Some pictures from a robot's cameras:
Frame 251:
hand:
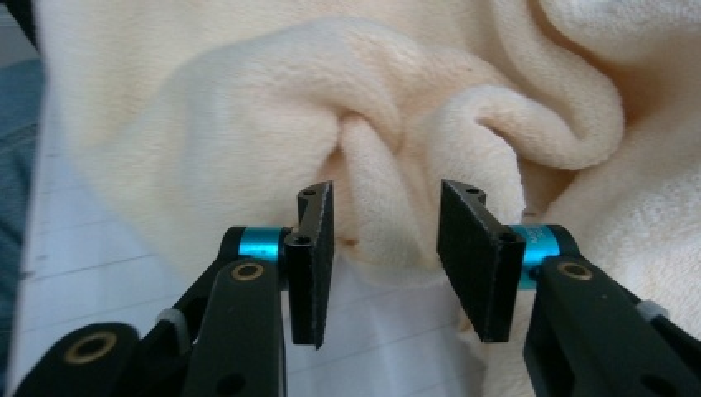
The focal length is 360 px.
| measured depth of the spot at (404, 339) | 14.2 centimeters |
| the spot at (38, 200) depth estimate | 15.1 centimeters |
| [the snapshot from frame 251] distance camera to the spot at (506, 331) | 7.7 centimeters |
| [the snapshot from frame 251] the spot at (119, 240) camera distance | 14.7 centimeters |
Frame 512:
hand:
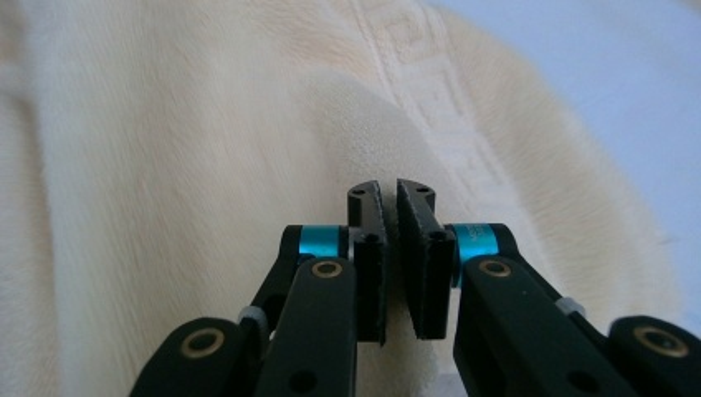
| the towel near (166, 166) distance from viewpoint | 16.5 centimeters |
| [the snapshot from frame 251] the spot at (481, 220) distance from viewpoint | 8.0 centimeters |
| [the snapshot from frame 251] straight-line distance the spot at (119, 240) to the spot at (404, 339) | 12.2 centimeters |
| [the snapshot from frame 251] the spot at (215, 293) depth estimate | 6.0 centimeters |
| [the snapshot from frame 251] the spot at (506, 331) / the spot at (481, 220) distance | 2.4 centimeters |
